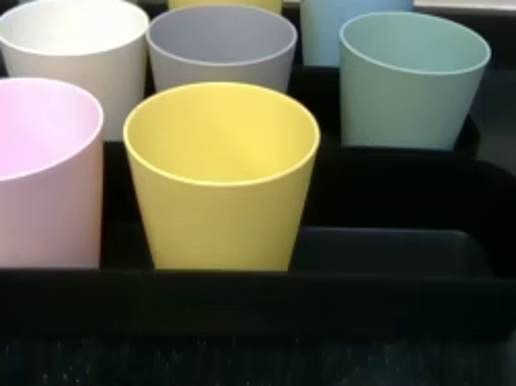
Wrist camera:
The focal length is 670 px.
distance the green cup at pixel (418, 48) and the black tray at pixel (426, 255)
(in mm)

Straight line: 112 mm.

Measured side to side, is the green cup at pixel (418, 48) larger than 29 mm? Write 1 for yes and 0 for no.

1

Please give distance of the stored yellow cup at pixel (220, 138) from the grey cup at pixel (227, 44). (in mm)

Best guess: 92 mm.

